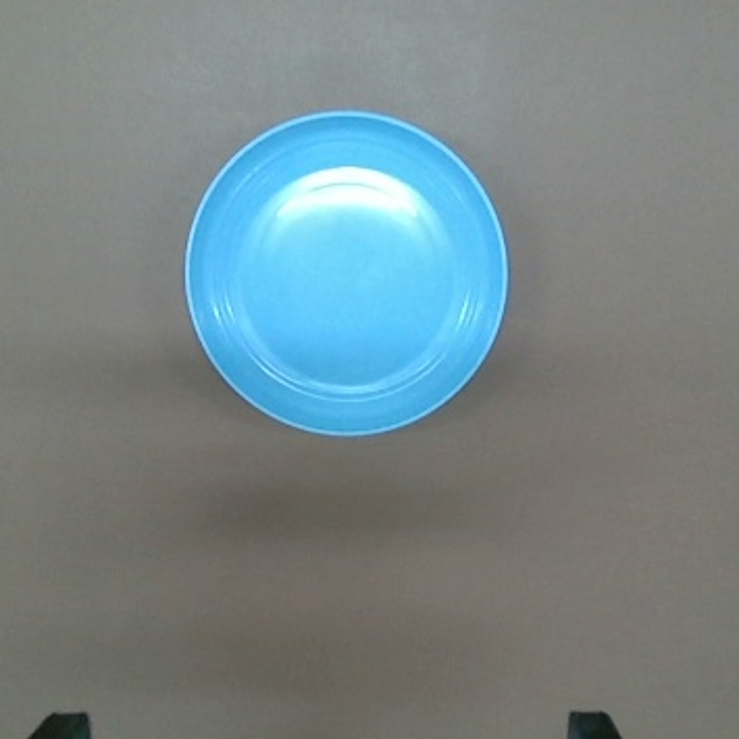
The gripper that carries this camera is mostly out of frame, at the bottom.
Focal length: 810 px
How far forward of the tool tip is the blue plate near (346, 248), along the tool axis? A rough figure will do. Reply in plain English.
The gripper's remaining advance to be level with the blue plate near (346, 248) is 36 centimeters.
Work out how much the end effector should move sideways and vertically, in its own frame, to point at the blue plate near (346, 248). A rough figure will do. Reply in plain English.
The alignment correction needed for the blue plate near (346, 248) in the tool frame is 1 centimeter to the left and 14 centimeters up.
